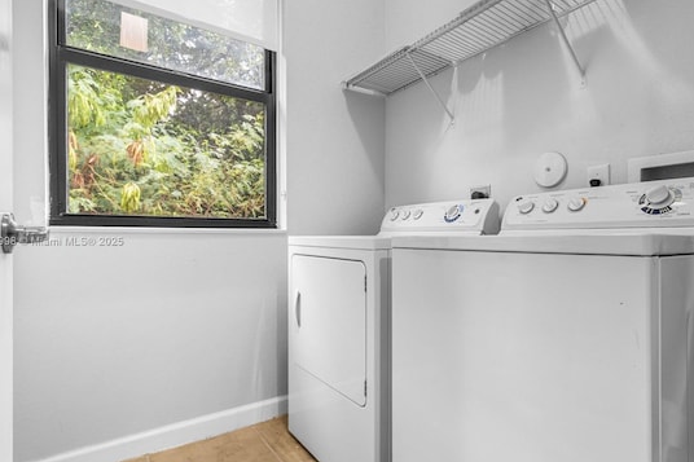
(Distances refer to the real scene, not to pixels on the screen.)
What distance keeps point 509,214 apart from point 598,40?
72 cm

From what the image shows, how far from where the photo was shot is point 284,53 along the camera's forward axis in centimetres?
217

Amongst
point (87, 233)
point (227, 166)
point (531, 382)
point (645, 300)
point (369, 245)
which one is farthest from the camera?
point (227, 166)

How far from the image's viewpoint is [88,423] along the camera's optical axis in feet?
5.49

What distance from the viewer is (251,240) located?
2051 millimetres

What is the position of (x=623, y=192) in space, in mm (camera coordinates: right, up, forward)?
(912, 128, 1231)

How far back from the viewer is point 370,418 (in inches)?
52.2

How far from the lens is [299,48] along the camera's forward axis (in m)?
2.21

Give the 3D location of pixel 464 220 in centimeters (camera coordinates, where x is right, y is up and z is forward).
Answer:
(54, 5, 176)

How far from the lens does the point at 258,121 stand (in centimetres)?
222

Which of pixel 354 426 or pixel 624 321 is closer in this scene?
pixel 624 321

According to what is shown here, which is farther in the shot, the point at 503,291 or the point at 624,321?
the point at 503,291

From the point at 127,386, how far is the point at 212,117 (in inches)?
52.7

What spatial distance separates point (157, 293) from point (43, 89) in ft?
2.97

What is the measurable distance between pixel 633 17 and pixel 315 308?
5.33ft

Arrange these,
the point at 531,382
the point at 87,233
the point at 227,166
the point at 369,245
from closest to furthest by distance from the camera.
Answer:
the point at 531,382 → the point at 369,245 → the point at 87,233 → the point at 227,166

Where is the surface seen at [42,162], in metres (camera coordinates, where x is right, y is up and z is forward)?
(-1.16, 0.26, 1.58)

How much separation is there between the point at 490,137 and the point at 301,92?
1.06 m

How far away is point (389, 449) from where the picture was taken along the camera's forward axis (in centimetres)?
133

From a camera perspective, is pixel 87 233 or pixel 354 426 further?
pixel 87 233

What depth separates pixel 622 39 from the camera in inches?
53.9

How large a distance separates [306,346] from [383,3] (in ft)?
7.19

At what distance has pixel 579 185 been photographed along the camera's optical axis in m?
1.49
